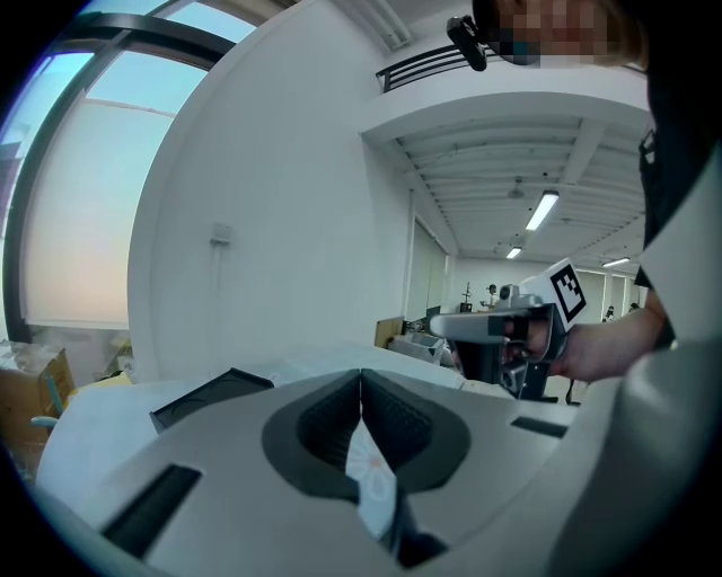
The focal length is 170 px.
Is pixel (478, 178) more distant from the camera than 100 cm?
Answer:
Yes.
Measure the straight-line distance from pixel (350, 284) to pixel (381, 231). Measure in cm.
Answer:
66.8 cm.
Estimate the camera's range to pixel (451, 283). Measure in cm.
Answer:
486.2 cm.
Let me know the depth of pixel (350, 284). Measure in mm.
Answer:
1289 mm.
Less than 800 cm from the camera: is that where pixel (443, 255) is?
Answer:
Yes.
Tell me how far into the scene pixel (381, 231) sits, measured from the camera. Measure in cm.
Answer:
159.4 cm.
